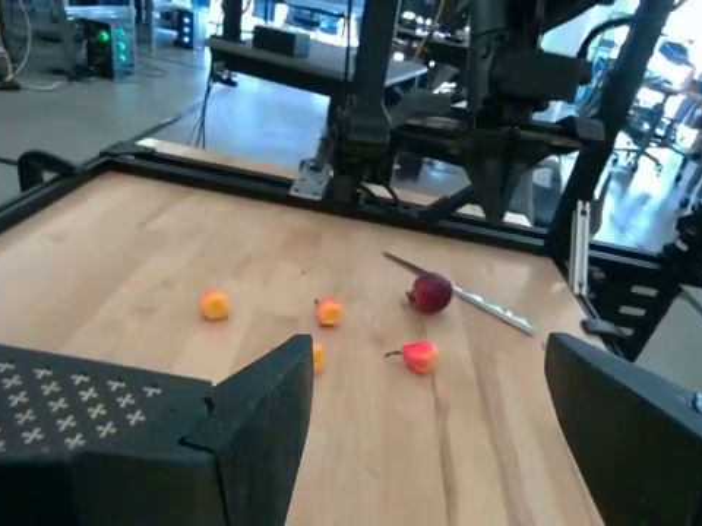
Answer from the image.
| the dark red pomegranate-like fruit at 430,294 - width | 4.4 cm. |
